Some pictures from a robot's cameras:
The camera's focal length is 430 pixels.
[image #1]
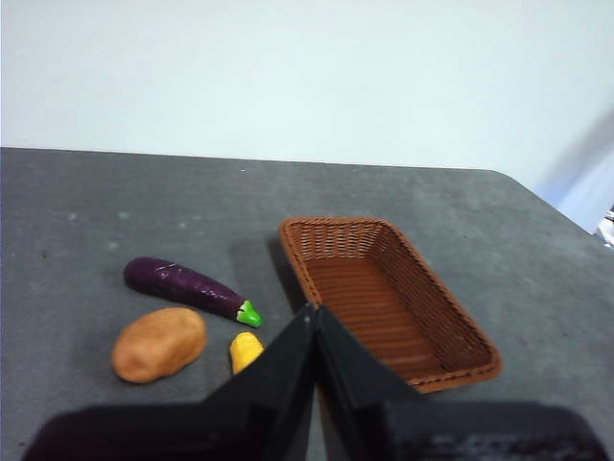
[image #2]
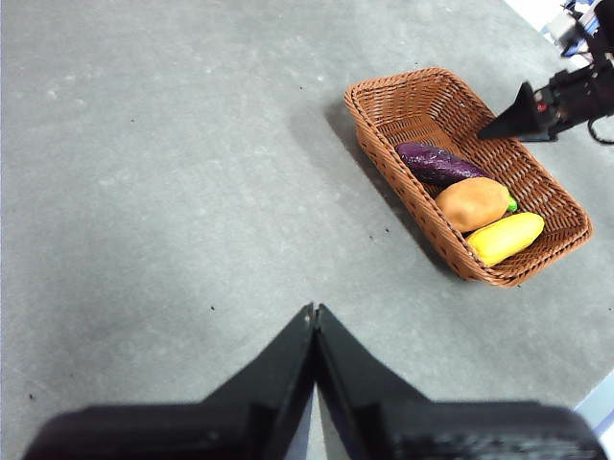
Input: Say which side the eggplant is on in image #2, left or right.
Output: right
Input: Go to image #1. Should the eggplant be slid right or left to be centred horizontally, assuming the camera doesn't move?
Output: right
